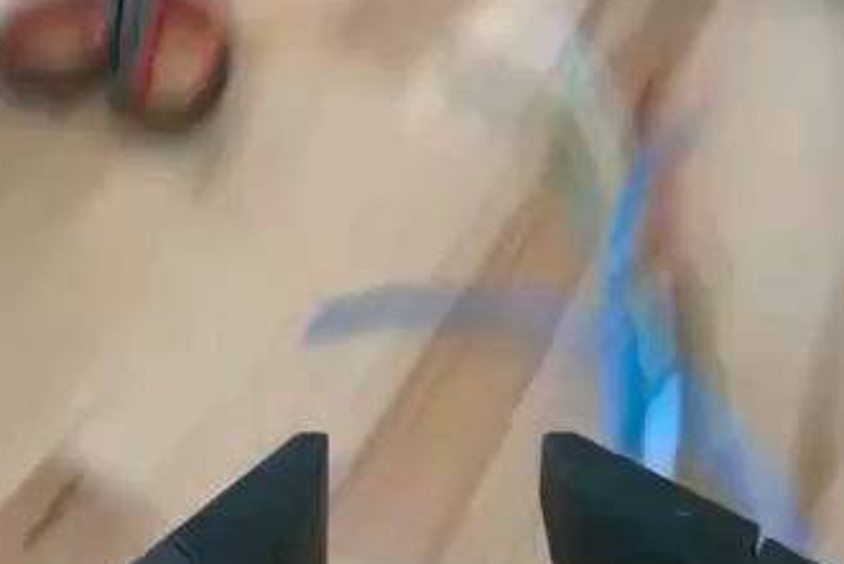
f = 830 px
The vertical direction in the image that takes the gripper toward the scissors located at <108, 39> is up.
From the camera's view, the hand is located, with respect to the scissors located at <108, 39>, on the right.
